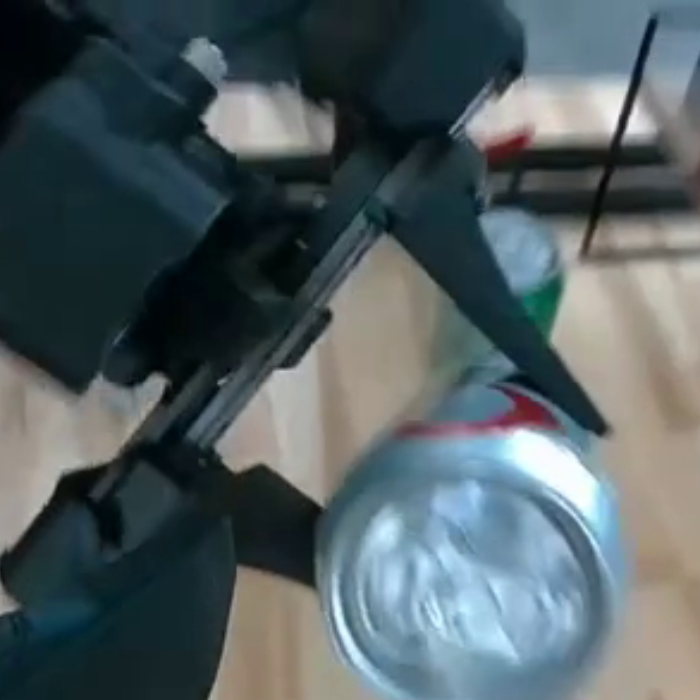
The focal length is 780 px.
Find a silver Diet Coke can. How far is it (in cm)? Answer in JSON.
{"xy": [474, 569], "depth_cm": 16.1}
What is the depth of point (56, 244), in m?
0.136
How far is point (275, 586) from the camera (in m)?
0.404
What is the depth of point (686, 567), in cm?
43.6
